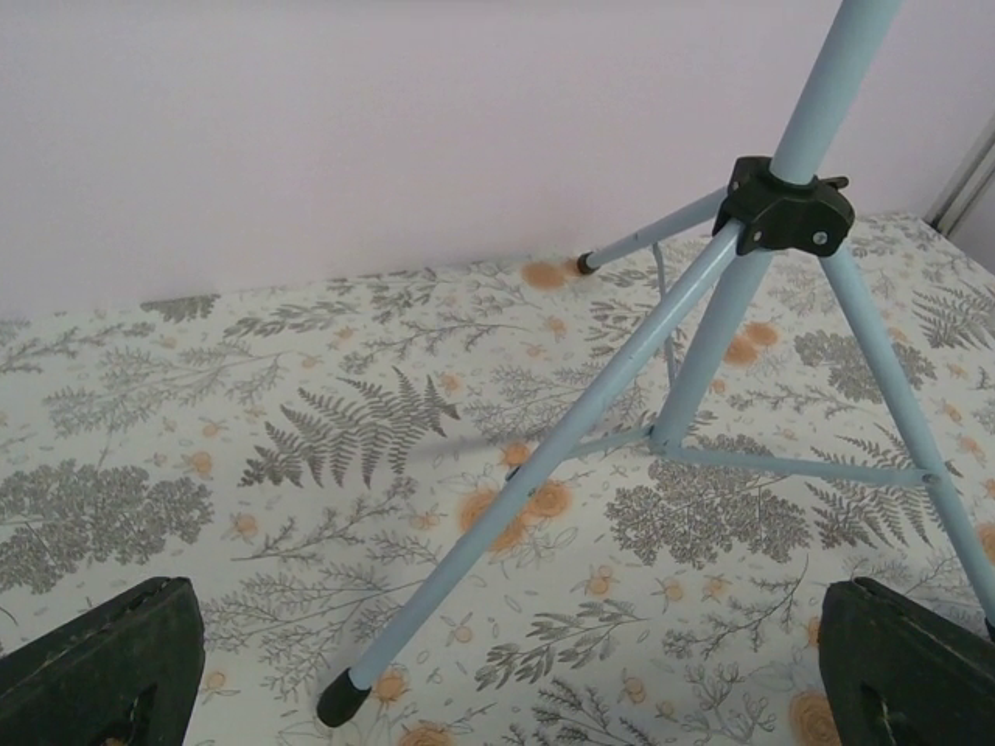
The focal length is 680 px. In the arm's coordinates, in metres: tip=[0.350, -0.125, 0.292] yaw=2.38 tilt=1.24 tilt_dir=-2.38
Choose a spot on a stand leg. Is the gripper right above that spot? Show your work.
Stand leg: pixel (344, 695)
Spot straight below the gripper: below the image
Offset right in the image ~ -0.050 m
Offset up in the image ~ 0.081 m
Image right, in the arm's axes = (cos(yaw), sin(yaw)) = (cos(2.38), sin(2.38)) = (-0.724, 0.690)
Image up, in the arm's axes = (-sin(yaw), cos(yaw)) = (-0.690, -0.724)
Move = offset right * image right + offset up * image up = -0.050 * (-0.724, 0.690) + 0.081 * (-0.690, -0.724) = (-0.020, -0.093) m
Goal = tip + move = (0.350, -0.125) + (-0.020, -0.093) = (0.330, -0.218) m
Length of the move = sqrt((-0.020)**2 + (-0.093)**2) = 0.095 m
Lined up (within 0.02 m)? 0.095 >= 0.02, so no
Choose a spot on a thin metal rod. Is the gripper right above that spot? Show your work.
Thin metal rod: pixel (857, 34)
Spot straight below the gripper: below the image
Offset right in the image ~ 0.127 m
Offset up in the image ~ 0.222 m
Image right, in the arm's axes = (cos(yaw), sin(yaw)) = (cos(2.38), sin(2.38)) = (-0.724, 0.690)
Image up, in the arm's axes = (-sin(yaw), cos(yaw)) = (-0.690, -0.724)
Move = offset right * image right + offset up * image up = 0.127 * (-0.724, 0.690) + 0.222 * (-0.690, -0.724) = (-0.245, -0.073) m
Goal = tip + move = (0.350, -0.125) + (-0.245, -0.073) = (0.105, -0.198) m
Length of the move = sqrt((-0.245)**2 + (-0.073)**2) = 0.256 m
Lined up (within 0.02 m)? 0.256 >= 0.02, so no
